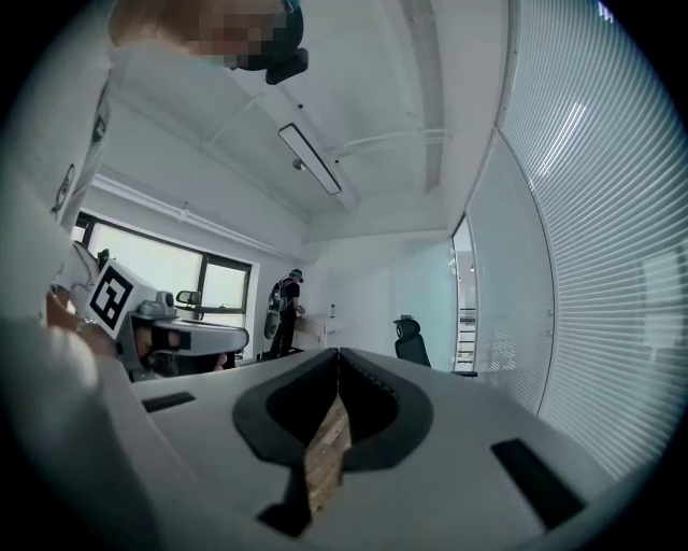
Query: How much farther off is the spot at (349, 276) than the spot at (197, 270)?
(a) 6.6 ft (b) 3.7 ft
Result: (b)
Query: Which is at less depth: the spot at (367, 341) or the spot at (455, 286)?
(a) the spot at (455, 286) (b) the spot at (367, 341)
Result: (a)
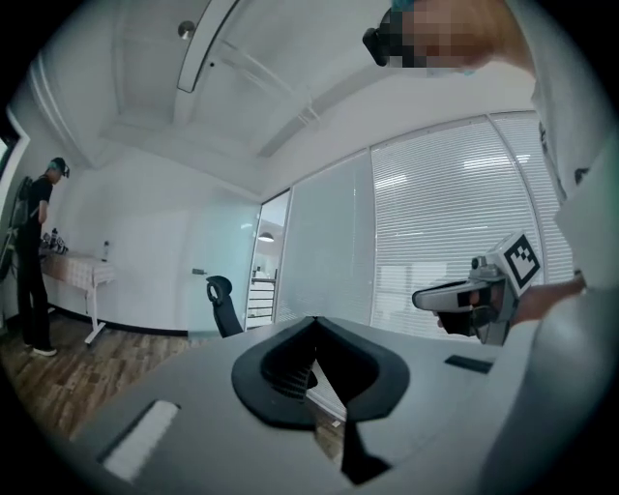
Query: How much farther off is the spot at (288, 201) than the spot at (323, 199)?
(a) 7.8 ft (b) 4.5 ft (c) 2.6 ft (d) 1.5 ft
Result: (d)
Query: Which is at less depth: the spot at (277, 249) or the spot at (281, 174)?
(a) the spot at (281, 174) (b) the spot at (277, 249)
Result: (a)
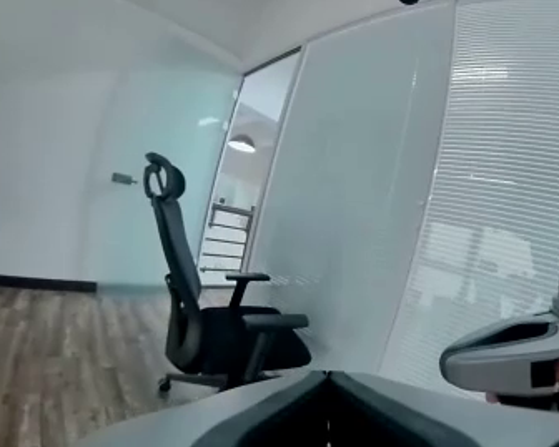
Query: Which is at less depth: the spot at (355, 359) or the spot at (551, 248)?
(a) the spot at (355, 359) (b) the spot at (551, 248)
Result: (b)
